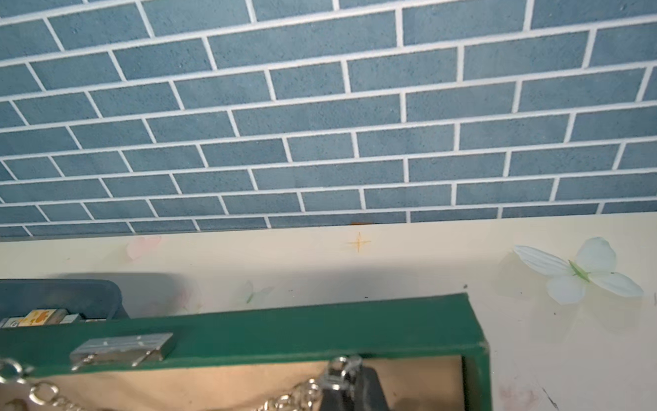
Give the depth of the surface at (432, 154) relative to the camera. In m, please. 0.415 m from the camera.
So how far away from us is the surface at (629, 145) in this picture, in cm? It's 36.4 cm away.
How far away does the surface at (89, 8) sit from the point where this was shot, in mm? 382 mm.
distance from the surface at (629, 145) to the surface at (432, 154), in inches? 8.6 in or so.
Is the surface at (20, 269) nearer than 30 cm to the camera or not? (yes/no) no
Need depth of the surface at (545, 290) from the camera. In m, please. The camera is 0.351 m from the surface at (545, 290).
